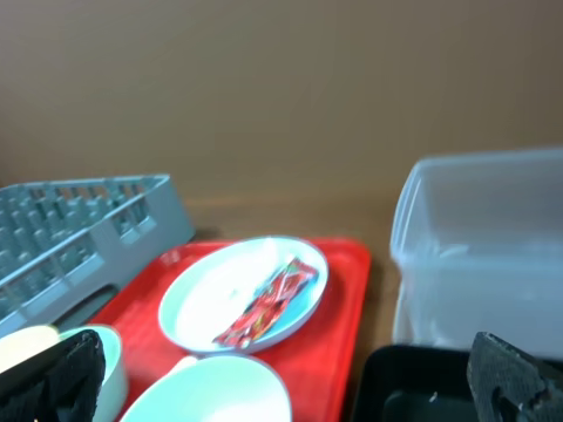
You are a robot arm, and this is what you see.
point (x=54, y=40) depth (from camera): 68.5 cm
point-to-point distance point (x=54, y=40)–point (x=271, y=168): 45.7 cm
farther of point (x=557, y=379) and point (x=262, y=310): point (x=262, y=310)
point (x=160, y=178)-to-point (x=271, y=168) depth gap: 8.7 cm
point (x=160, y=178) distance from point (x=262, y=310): 30.3 cm
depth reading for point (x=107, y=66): 67.6 cm
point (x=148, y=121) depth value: 70.3 cm
